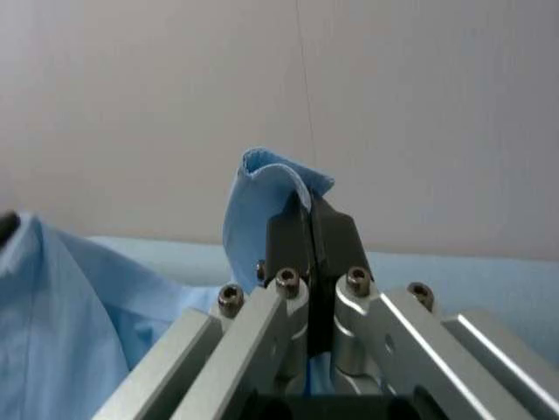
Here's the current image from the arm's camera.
How far into the scene is point column 412, row 375, counting from the camera? No need to be exact. -> The depth is 7 cm.
As seen in the photo, which lies farther from the camera: point column 553, row 165 or point column 376, row 178? -> That's point column 376, row 178.
Quick one: depth of point column 254, row 36? No need to be exact. -> Point column 254, row 36 sits about 60 cm away.
How do point column 317, row 57 and point column 541, row 229 compare, which is closer to the camera? -> Point column 541, row 229 is closer to the camera.
I want to know how far point column 342, row 41 is from the camera. No need to be exact. -> 51 cm or so.
Using depth, how far is point column 376, row 178 from point column 317, row 57? No need to be exact. -> Around 21 cm, point to point.
